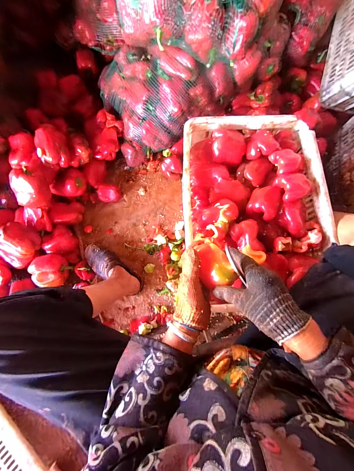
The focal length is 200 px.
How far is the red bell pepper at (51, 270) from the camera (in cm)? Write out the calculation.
Edges: (27, 267), (71, 267)
True size: about 14.8 cm
Size in the image = 71 - 27 = 44 px
Distance from the camera = focal length * true size / size in the image = 200 * 14.8 / 44 = 67.3 cm
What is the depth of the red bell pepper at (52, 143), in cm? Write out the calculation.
Edges: (51, 124), (51, 166)
True size: about 12.8 cm
Size in the image = 166 - 124 = 42 px
Distance from the camera = focal length * true size / size in the image = 200 * 12.8 / 42 = 61.0 cm
